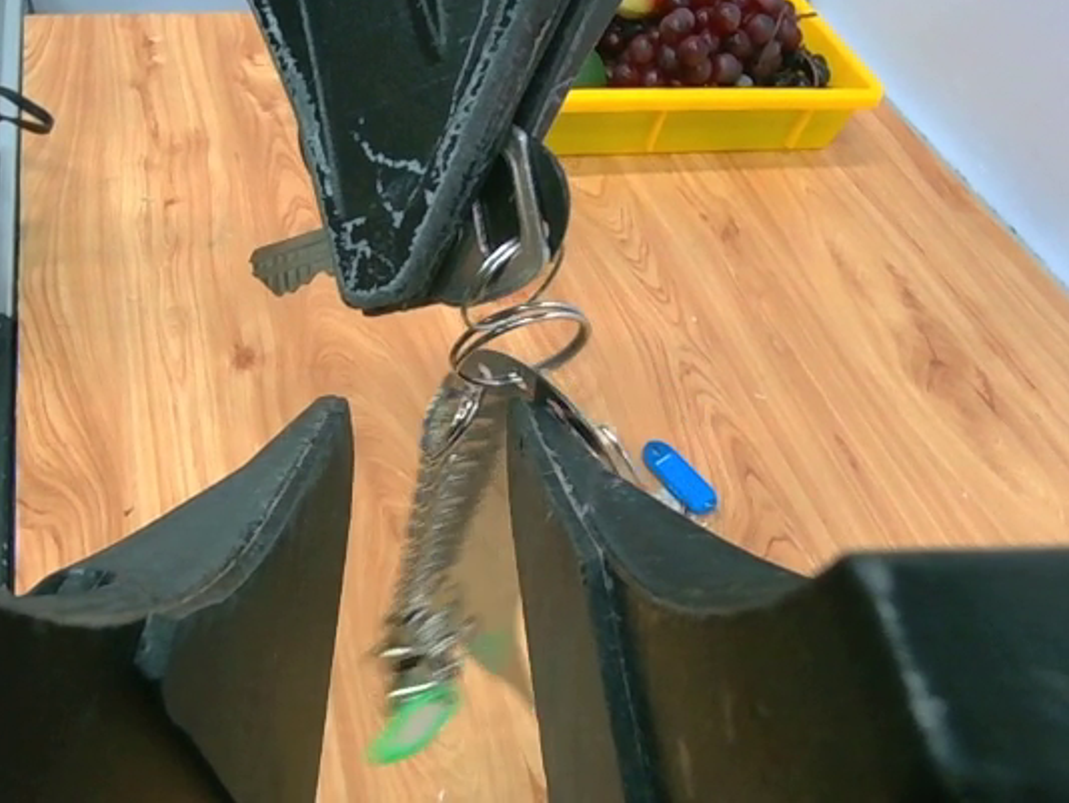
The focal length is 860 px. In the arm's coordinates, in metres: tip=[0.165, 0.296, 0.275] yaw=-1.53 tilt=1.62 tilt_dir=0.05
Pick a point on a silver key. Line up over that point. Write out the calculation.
Silver key: pixel (289, 263)
Where the gripper would land: (405, 421)
Gap right in the image ≈ -0.023 m
Gap up in the image ≈ 0.011 m
Image right, in the arm's axes = (cos(yaw), sin(yaw)) = (cos(-1.53), sin(-1.53)) = (0.041, -0.999)
Image up, in the arm's axes = (-sin(yaw), cos(yaw)) = (0.999, 0.041)
Move = gap right × image right + gap up × image up = -0.023 × (0.041, -0.999) + 0.011 × (0.999, 0.041) = (0.010, 0.023) m
Goal = tip + move = (0.165, 0.296) + (0.010, 0.023) = (0.175, 0.319) m
Distance to move = √(0.010² + 0.023²) = 0.025 m
Lined up before the move (within 0.02 m)? 0.025 ≥ 0.02, so no
